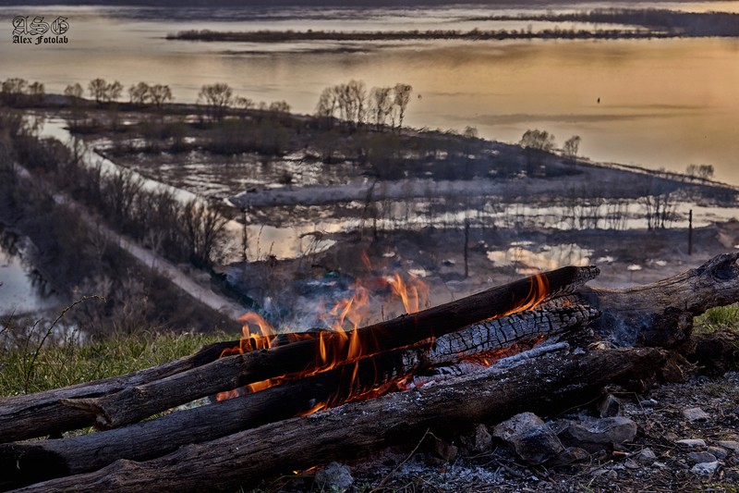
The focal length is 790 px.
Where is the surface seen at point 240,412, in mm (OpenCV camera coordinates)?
(-695, 897, 4281)

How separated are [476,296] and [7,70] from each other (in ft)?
246

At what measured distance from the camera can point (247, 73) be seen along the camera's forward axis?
236 ft

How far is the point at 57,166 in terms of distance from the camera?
54.2 metres

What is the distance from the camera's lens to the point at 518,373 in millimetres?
4602

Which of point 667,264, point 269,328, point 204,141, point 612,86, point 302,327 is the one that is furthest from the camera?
point 204,141

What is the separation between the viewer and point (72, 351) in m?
6.43

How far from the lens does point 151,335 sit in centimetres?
763

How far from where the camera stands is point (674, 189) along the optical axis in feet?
125

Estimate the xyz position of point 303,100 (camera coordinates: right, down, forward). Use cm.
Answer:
(-497, -1097, 5969)

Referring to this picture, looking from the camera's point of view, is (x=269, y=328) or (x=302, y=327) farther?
(x=302, y=327)

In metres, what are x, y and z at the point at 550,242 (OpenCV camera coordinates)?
(9.34, -0.19, 41.06)

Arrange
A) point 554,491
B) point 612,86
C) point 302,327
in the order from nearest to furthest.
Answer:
point 554,491
point 302,327
point 612,86

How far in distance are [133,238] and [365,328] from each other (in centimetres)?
4731

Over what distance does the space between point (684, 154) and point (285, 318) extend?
3096cm

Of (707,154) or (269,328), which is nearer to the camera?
(269,328)

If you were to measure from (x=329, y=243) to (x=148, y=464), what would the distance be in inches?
1463

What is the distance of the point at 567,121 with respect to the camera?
4841 centimetres

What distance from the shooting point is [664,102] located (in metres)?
46.7

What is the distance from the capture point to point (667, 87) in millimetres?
49938

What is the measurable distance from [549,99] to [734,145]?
15009mm

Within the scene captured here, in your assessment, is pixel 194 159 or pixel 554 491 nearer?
pixel 554 491

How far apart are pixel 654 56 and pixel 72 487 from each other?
59.2m
